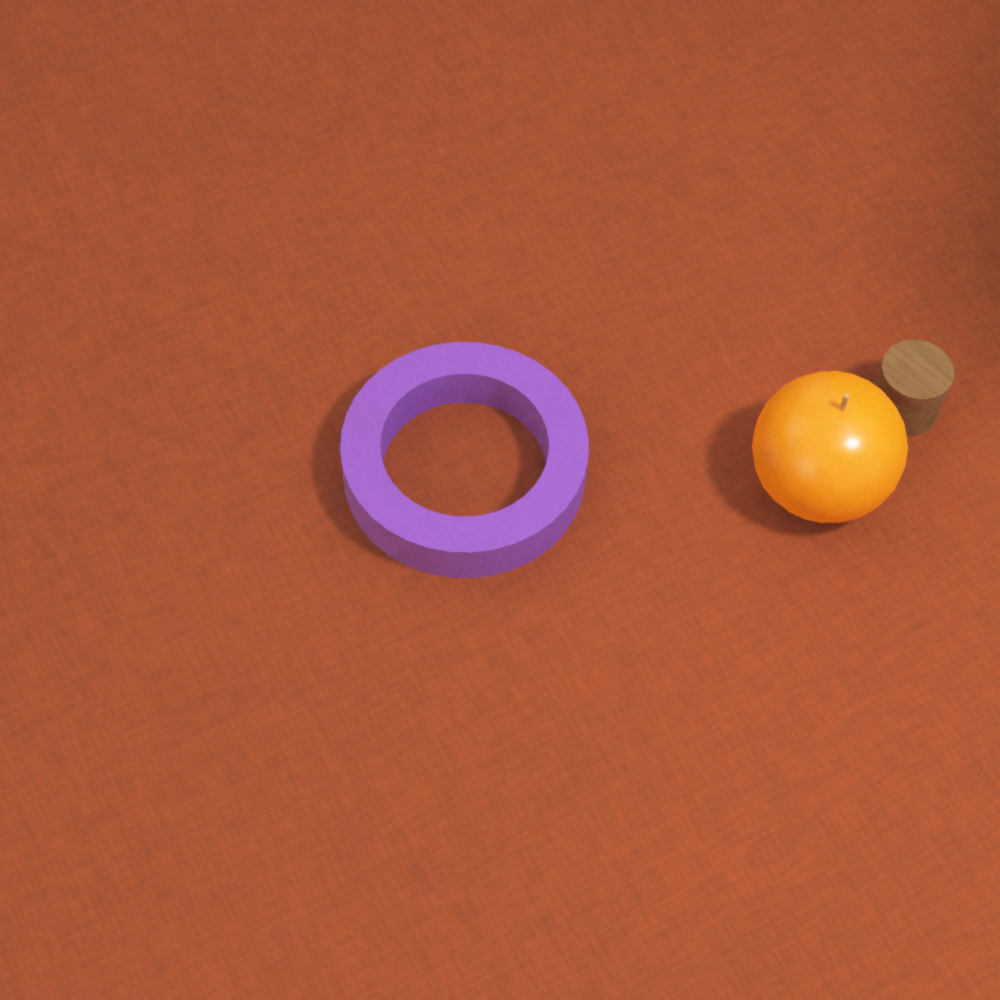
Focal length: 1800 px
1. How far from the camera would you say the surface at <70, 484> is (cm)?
82.1
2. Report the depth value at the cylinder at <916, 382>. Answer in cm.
82.0
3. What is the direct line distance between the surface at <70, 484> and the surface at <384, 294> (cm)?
17.8
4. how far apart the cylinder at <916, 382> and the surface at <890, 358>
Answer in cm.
1.7
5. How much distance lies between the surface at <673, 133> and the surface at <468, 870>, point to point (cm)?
41.1
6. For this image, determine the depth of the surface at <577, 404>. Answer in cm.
82.0
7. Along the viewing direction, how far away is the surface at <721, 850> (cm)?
73.9
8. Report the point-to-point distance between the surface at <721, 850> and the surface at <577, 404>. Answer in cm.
21.2
